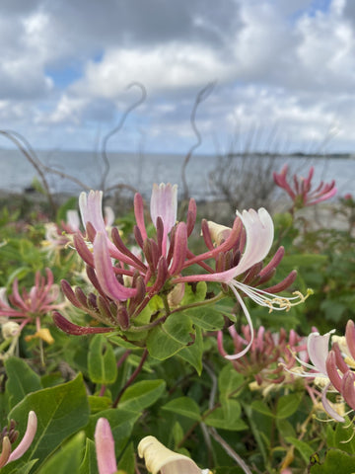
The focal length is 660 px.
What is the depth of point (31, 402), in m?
0.159
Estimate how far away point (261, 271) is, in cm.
14.8
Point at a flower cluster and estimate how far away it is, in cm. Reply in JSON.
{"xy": [171, 263], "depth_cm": 15.3}
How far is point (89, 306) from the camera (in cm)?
14.6
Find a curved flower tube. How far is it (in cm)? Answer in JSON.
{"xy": [248, 261], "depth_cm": 14.0}
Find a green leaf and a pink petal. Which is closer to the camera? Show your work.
Green leaf: pixel (53, 416), depth ≈ 16.0 cm
Pink petal: pixel (26, 437), depth ≈ 13.4 cm
Comparison: 13.4 < 16.0
Closer to the camera: pink petal
